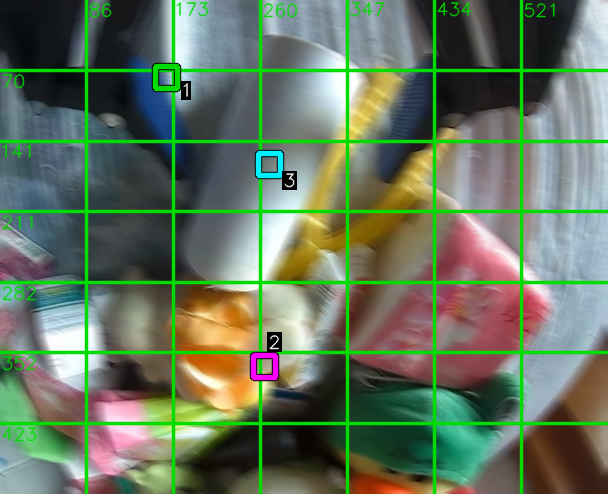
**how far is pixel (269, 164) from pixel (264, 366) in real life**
7.8 centimeters

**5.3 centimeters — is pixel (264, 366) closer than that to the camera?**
no

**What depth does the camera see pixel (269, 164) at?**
9.5 centimeters

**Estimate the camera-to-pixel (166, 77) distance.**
11.1 centimeters

